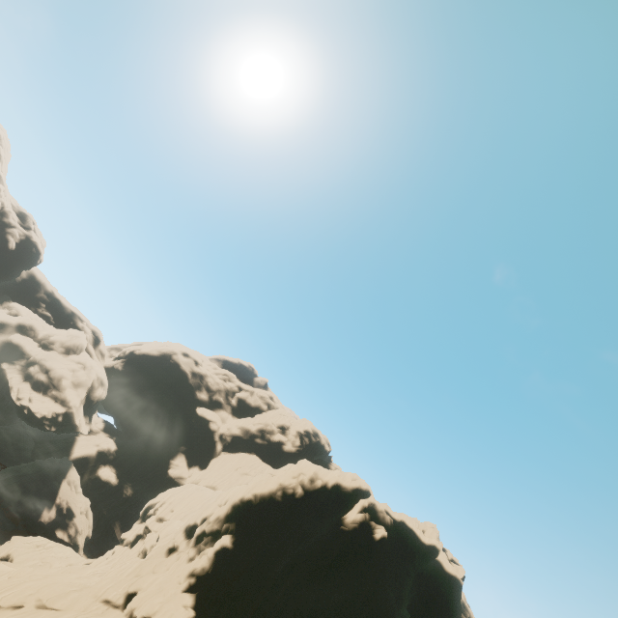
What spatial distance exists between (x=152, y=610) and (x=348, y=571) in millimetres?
17307

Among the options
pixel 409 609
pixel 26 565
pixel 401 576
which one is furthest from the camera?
pixel 26 565

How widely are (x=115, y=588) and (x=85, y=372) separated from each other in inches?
2491

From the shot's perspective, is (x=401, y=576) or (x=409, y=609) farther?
(x=409, y=609)

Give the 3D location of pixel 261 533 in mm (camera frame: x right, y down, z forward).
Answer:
(-4865, 22853, 31453)

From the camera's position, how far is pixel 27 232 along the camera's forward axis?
204 ft

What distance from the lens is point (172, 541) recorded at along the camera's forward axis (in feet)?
117

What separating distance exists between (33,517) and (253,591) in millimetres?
51765

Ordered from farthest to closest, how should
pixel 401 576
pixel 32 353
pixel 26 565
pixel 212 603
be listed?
pixel 32 353
pixel 26 565
pixel 401 576
pixel 212 603

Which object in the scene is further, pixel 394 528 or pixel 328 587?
pixel 394 528

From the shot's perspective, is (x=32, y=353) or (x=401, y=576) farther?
(x=32, y=353)

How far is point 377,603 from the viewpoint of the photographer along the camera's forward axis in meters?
30.2

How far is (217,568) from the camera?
2967cm

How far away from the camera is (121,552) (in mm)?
45938

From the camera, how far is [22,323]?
262ft

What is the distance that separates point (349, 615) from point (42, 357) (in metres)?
82.8

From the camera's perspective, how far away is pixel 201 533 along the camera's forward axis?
33.8 meters

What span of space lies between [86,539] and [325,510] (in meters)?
63.6

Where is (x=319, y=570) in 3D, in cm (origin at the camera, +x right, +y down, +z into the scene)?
(95, 2450, 2898)

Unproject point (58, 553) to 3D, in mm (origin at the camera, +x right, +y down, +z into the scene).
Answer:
(-36416, 35574, 44906)

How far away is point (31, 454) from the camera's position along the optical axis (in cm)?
7675

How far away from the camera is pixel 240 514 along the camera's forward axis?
106 ft

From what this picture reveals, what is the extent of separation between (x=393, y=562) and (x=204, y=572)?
19.0 m
